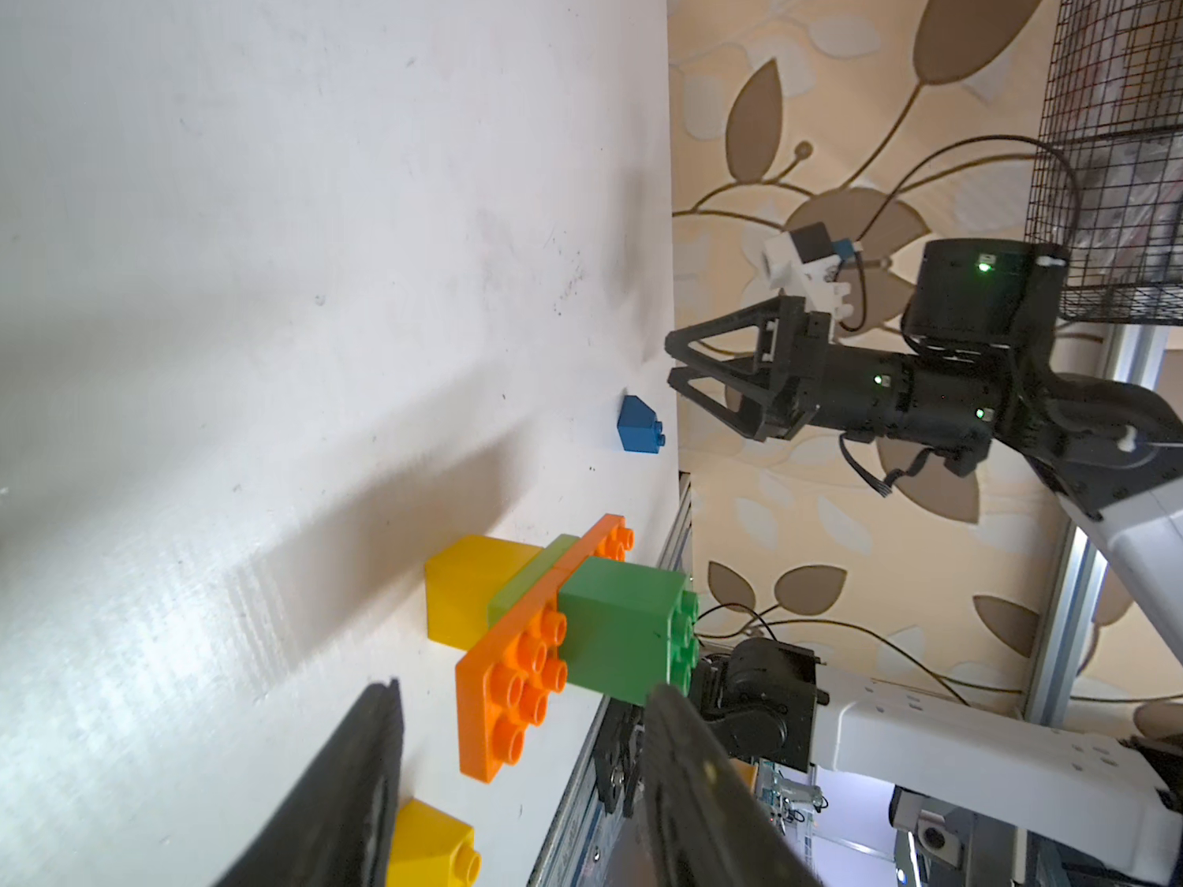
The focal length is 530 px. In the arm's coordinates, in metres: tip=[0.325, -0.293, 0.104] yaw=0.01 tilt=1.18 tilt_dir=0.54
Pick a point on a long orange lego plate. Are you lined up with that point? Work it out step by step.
Long orange lego plate: pixel (513, 672)
Where the gripper would land, going straight down: (218, 631)
Gap right in the image ≈ 0.044 m
Gap up in the image ≈ -0.015 m
Image right, in the arm's axes = (cos(yaw), sin(yaw)) = (cos(0.01), sin(0.01)) = (1.000, 0.010)
Image up, in the arm's axes = (-sin(yaw), cos(yaw)) = (-0.010, 1.000)
Move = gap right × image right + gap up × image up = 0.044 × (1.000, 0.010) + (-0.015) × (-0.010, 1.000) = (0.044, -0.015) m
New position = tip + move = (0.325, -0.293) + (0.044, -0.015) = (0.369, -0.308) m
Distance to move = √(0.044² + (-0.015)²) = 0.046 m
Lined up (within 0.02 m)? 0.046 ≥ 0.02, so no
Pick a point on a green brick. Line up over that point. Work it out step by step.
Green brick: pixel (628, 648)
Where the gripper would land, going straight down: (218, 631)
Gap right in the image ≈ 0.080 m
Gap up in the image ≈ -0.018 m
Image right, in the arm's axes = (cos(yaw), sin(yaw)) = (cos(0.01), sin(0.01)) = (1.000, 0.010)
Image up, in the arm's axes = (-sin(yaw), cos(yaw)) = (-0.010, 1.000)
Move = gap right × image right + gap up × image up = 0.080 × (1.000, 0.010) + (-0.018) × (-0.010, 1.000) = (0.080, -0.017) m
New position = tip + move = (0.325, -0.293) + (0.080, -0.017) = (0.405, -0.310) m
Distance to move = √(0.080² + (-0.017)²) = 0.082 m
Lined up already (within 0.02 m)? 0.082 ≥ 0.02, so no
